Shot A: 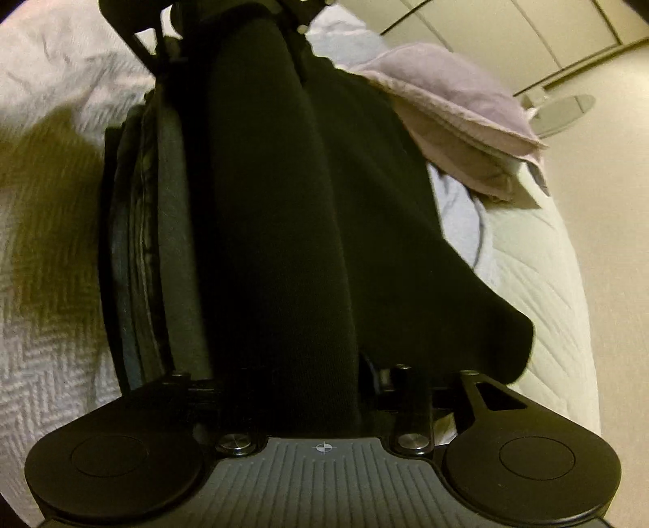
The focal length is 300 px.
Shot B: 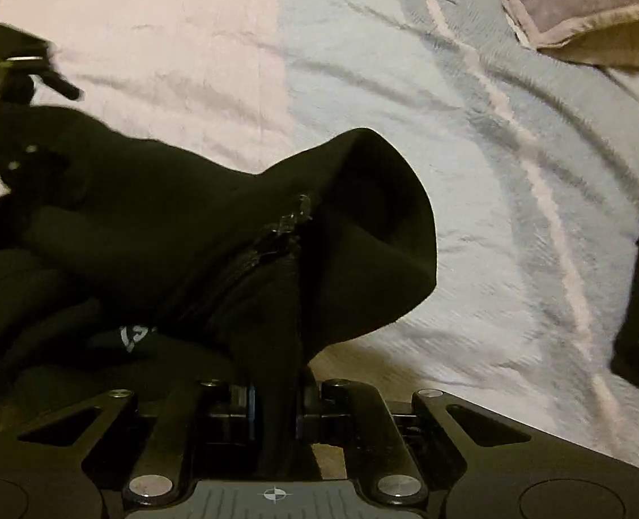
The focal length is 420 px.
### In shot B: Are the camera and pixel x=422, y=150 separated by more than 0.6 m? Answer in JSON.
{"result": false}

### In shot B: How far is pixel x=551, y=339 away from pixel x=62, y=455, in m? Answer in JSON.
{"result_m": 0.359}

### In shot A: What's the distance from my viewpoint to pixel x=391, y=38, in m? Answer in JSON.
{"result_m": 1.568}

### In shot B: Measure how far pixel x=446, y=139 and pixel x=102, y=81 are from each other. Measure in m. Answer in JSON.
{"result_m": 0.462}

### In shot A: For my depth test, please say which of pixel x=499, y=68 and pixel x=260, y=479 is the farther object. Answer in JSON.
{"result": "pixel x=499, y=68"}

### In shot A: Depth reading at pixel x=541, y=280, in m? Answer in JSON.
{"result_m": 0.413}

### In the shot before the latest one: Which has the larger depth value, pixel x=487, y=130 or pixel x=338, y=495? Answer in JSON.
{"result": "pixel x=487, y=130"}

